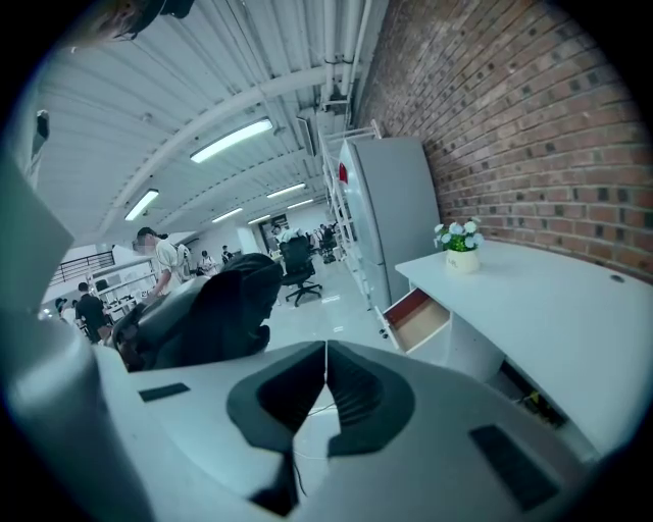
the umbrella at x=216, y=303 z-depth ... 0.098 metres
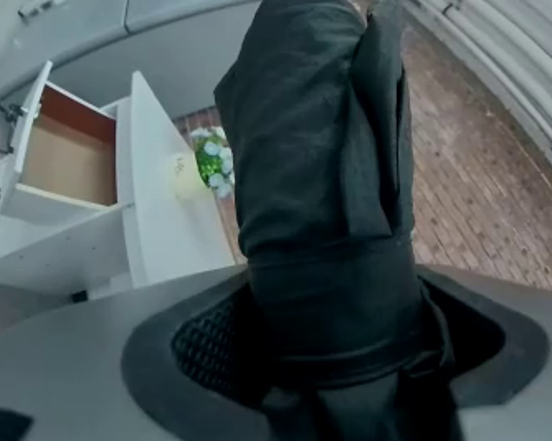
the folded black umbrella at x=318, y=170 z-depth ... 0.083 metres
